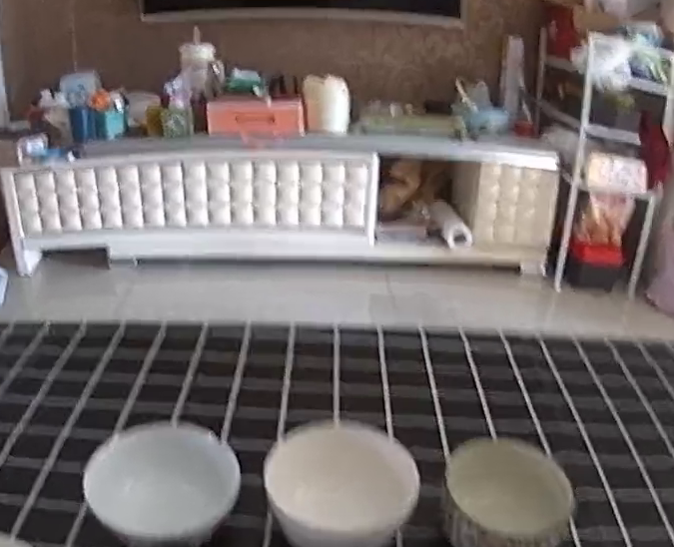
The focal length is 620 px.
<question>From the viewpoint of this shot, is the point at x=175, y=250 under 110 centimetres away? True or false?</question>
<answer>False</answer>
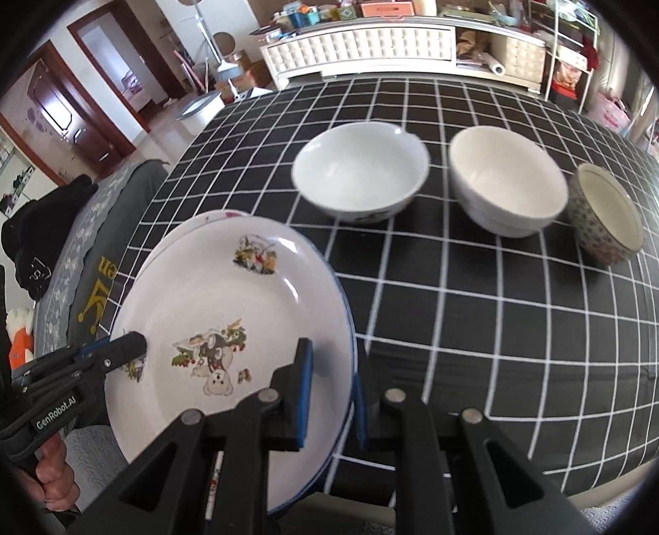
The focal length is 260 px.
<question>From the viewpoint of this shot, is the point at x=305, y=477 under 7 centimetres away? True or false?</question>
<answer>False</answer>
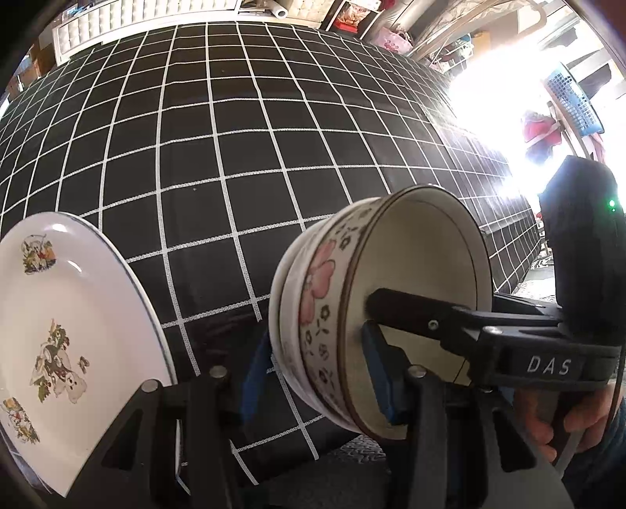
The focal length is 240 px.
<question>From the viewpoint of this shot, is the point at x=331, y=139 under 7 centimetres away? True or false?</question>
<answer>False</answer>
